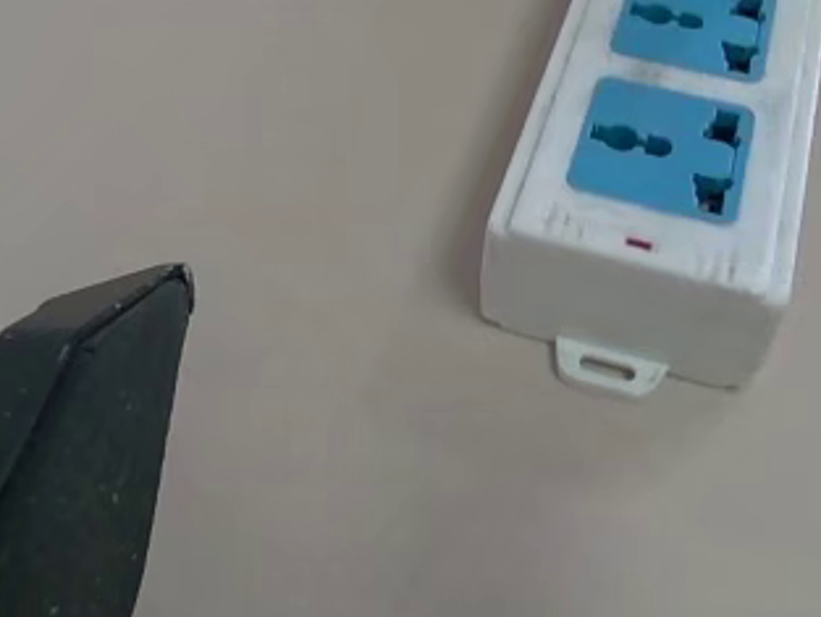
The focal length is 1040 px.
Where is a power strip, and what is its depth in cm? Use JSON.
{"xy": [649, 208], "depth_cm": 19.9}
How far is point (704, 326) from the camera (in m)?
0.199
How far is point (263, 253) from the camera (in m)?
0.236
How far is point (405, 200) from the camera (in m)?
0.245
